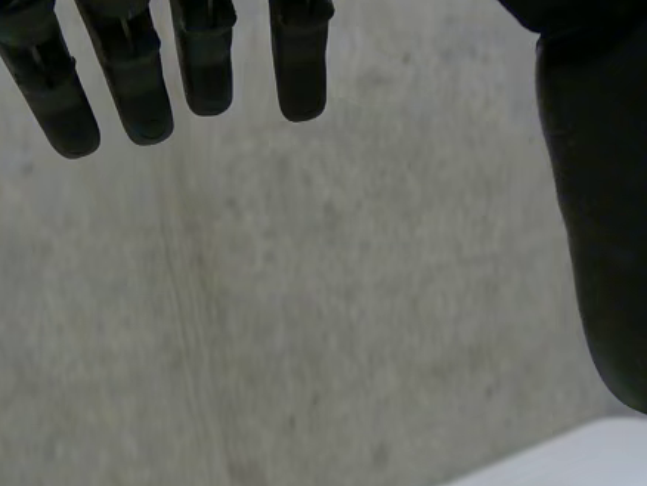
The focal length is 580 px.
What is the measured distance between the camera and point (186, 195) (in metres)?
0.671

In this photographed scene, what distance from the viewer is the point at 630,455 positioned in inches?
30.56

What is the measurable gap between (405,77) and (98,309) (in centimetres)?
51.2

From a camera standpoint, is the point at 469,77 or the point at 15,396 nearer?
the point at 15,396

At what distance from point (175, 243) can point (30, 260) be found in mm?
150

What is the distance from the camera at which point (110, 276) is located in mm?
622

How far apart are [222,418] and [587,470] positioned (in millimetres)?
490

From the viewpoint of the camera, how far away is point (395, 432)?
757mm

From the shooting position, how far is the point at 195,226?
67.1cm

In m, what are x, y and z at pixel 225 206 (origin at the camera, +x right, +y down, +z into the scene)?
(-0.116, -0.043, 0.691)

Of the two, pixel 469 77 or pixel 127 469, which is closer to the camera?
pixel 127 469

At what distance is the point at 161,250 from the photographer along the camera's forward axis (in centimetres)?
65.0

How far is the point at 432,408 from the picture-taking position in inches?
31.02

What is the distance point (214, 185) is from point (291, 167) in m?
0.103

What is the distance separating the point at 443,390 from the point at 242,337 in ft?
1.001

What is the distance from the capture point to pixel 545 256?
91.5cm

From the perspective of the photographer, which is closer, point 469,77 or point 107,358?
point 107,358

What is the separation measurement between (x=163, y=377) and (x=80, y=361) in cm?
8.9

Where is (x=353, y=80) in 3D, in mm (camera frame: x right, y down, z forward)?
(40, -214, 791)

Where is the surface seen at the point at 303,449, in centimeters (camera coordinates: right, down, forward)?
(-2.5, 25.5, 69.7)

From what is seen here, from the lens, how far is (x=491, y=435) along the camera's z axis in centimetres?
82.8
